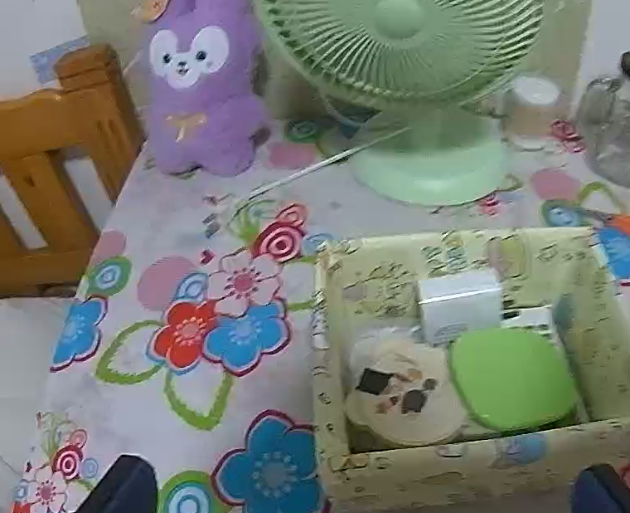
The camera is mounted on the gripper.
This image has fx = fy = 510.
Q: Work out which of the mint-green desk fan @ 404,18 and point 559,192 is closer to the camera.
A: mint-green desk fan @ 404,18
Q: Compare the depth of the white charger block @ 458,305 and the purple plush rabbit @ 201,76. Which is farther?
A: purple plush rabbit
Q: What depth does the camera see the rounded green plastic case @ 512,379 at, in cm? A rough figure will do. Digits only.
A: 30
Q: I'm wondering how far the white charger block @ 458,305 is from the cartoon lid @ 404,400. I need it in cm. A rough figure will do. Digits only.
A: 8
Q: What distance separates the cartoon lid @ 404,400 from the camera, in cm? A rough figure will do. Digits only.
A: 31
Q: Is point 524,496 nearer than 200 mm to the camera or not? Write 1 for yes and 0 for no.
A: 0
